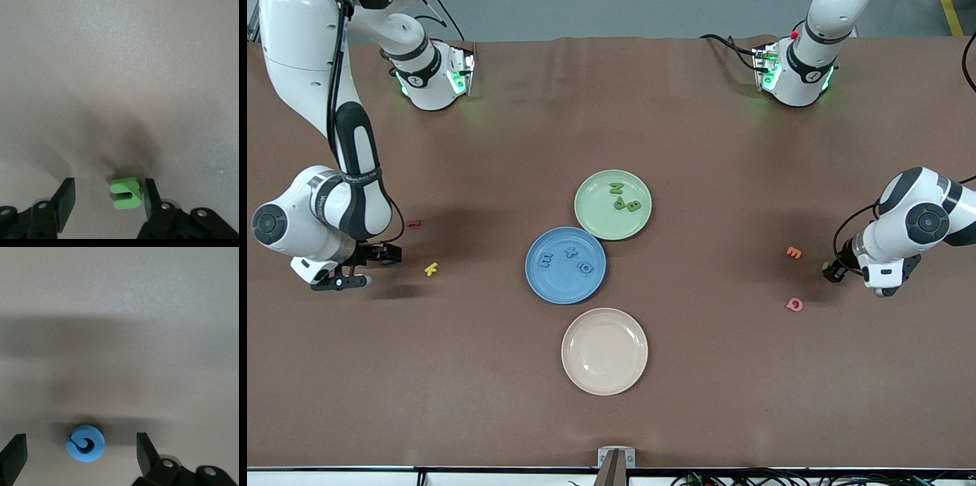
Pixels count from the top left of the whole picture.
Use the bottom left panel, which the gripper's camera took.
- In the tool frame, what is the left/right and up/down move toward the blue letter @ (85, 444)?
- right 0.004m, down 0.005m
